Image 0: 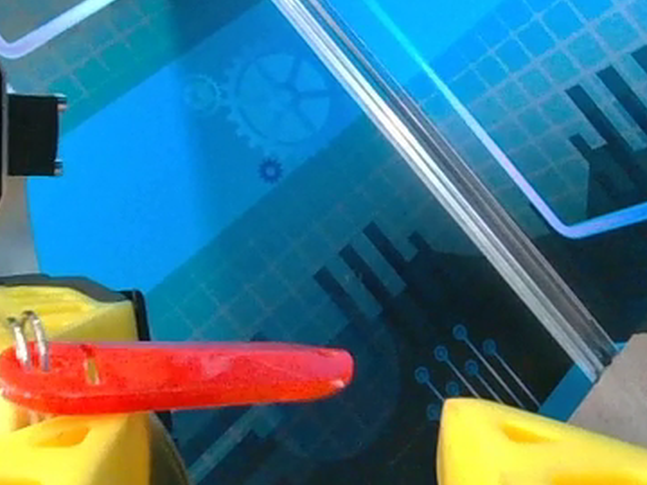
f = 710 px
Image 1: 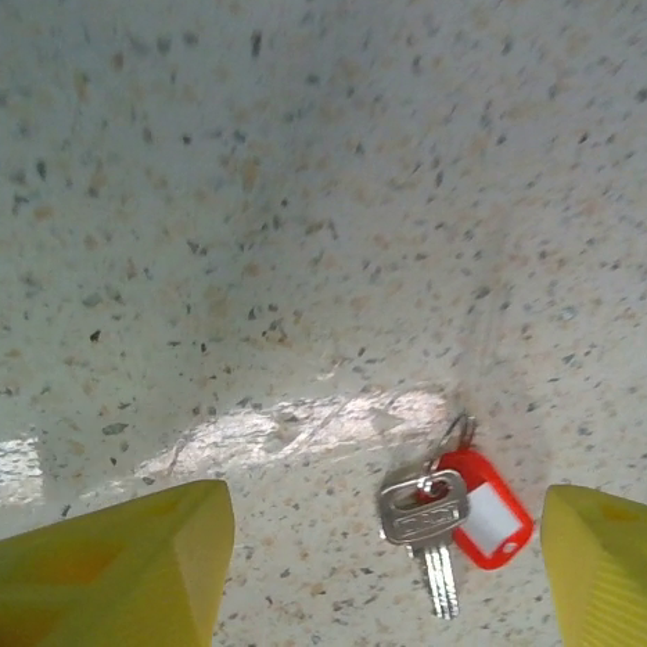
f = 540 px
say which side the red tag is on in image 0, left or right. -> Left.
